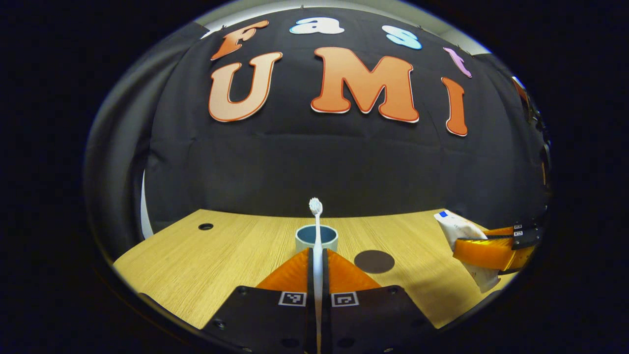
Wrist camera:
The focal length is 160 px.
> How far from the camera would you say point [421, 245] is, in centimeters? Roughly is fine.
approx. 34 centimeters
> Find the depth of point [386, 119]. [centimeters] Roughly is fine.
approx. 46 centimeters
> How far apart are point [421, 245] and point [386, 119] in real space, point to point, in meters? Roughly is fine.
approx. 0.47 meters
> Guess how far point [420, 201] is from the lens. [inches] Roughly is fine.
approx. 23 inches
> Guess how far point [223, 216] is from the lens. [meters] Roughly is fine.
approx. 0.54 meters
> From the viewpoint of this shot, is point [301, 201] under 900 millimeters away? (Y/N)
Y
